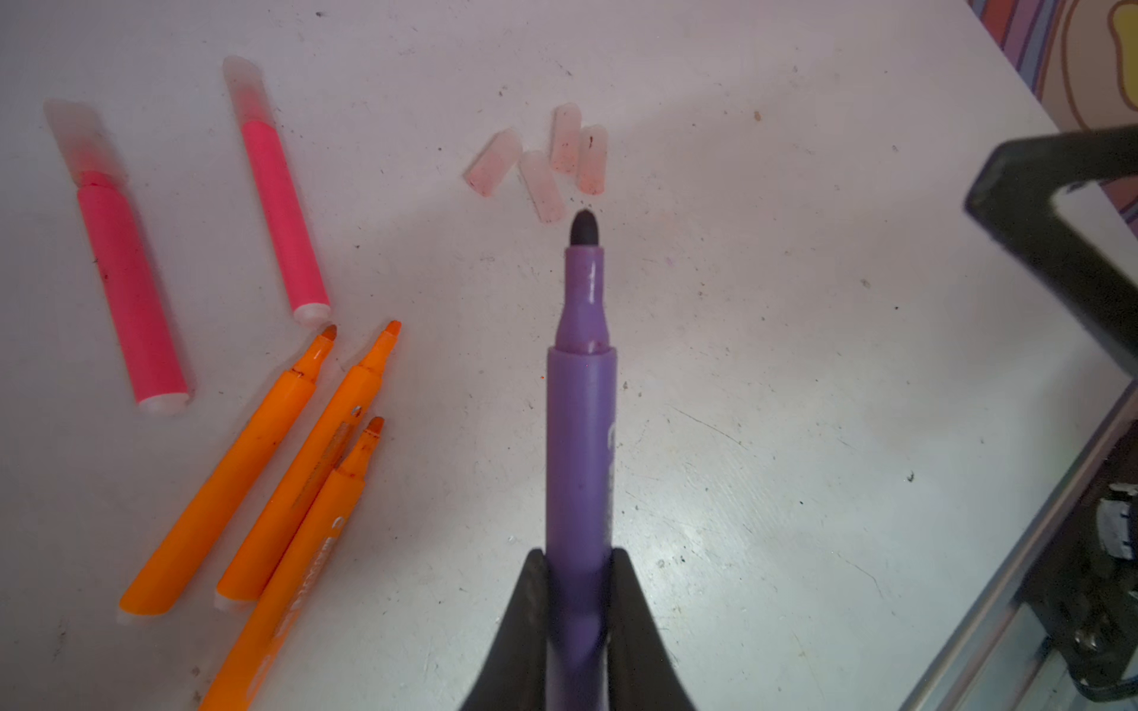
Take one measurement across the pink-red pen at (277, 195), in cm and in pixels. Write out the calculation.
Physical size ≈ 14.7 cm
Edge pixels: (235, 56), (316, 325)
Size in pixels = √((316 - 235)² + (325 - 56)²) = 281 px
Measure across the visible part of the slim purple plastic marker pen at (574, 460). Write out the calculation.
Physical size ≈ 1.3 cm
Edge pixels: (546, 460), (612, 461)
Size in pixels = √((612 - 546)² + (461 - 460)²) = 66 px
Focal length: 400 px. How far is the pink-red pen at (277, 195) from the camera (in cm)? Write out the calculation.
Depth = focal length · physical size / size in pixels = 400 · 14.7 / 281 = 20.9 cm
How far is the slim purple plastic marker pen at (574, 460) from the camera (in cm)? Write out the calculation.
Depth = focal length · physical size / size in pixels = 400 · 1.3 / 66 = 7.9 cm
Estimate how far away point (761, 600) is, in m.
0.214
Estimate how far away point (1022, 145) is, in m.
0.090
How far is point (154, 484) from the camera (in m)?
0.164
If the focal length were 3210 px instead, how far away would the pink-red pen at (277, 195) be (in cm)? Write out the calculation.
Depth = focal length · physical size / size in pixels = 3210 · 14.7 / 281 = 167.9 cm
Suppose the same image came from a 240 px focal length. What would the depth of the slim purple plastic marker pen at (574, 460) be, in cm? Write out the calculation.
Depth = focal length · physical size / size in pixels = 240 · 1.3 / 66 = 4.7 cm
